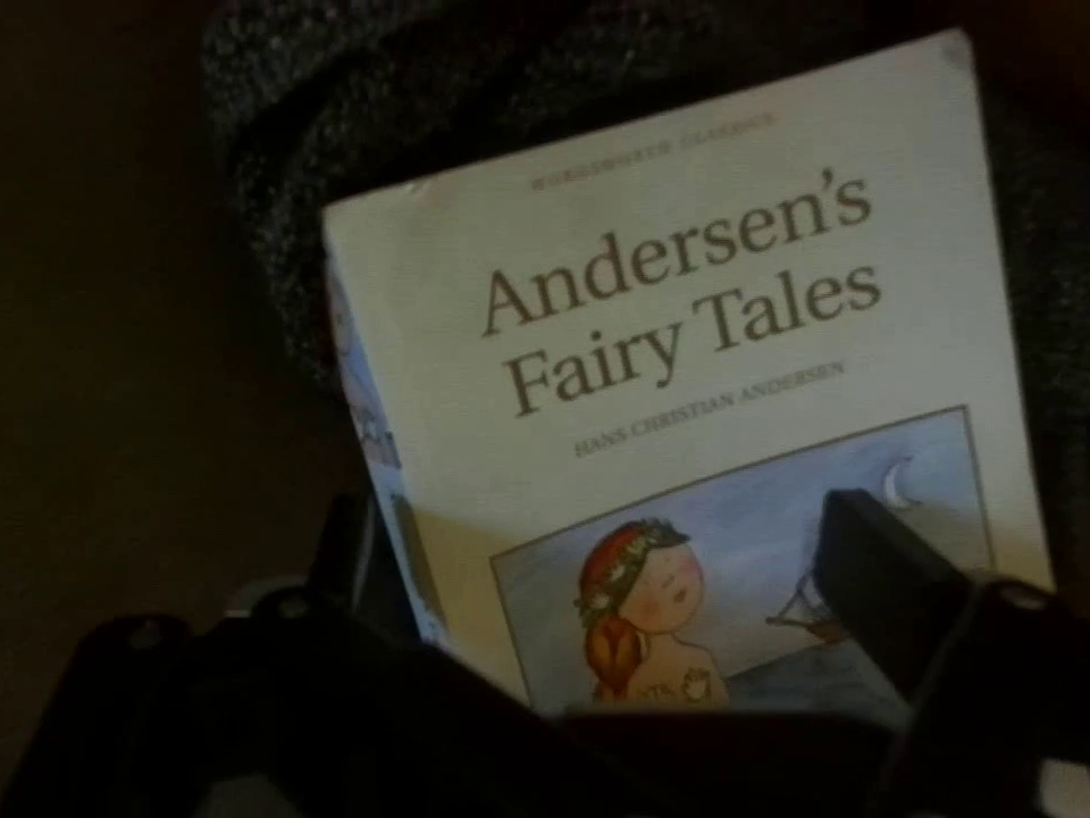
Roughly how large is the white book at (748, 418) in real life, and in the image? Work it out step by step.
True size ~ 13.4 cm
Edge pixels: (384, 520), (1015, 344)
Apparent size = sqrt((1015 - 384)**2 + (520 - 344)**2) = 655 px
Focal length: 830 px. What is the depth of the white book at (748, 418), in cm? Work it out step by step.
Depth = focal length * true size / apparent size = 830 * 13.4 / 655 = 17.0 cm
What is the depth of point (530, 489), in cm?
16.4
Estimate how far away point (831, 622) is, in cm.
17.8
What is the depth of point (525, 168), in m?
0.155
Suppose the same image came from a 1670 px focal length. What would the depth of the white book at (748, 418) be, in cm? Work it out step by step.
Depth = focal length * true size / apparent size = 1670 * 13.4 / 655 = 34.2 cm
